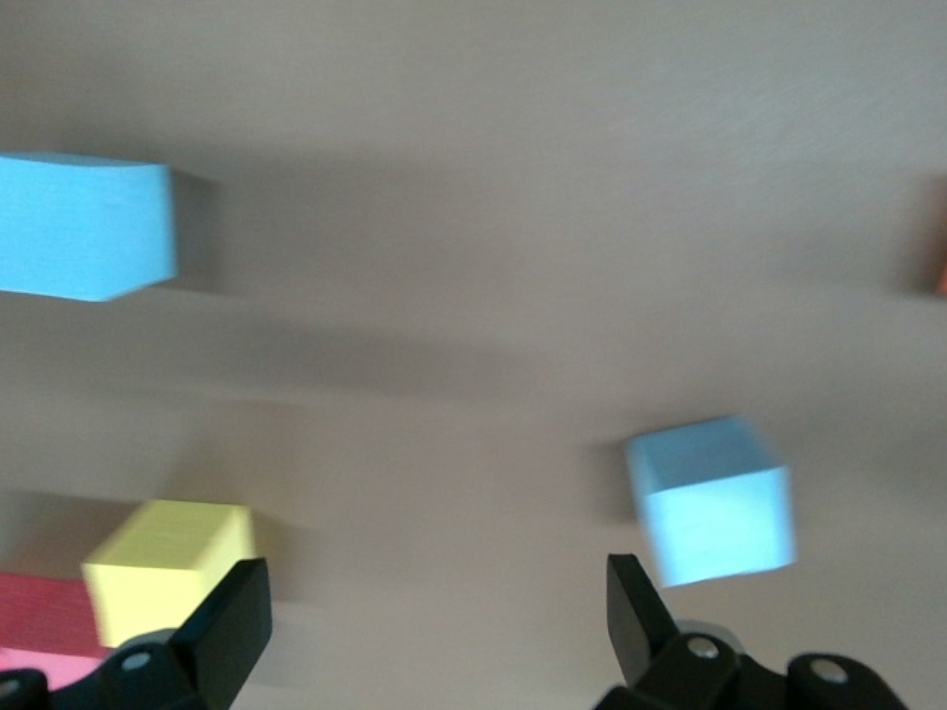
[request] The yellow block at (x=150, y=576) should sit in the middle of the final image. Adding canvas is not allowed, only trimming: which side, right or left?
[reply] right
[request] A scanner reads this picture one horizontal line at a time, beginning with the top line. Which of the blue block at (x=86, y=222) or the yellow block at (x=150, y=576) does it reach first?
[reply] the blue block
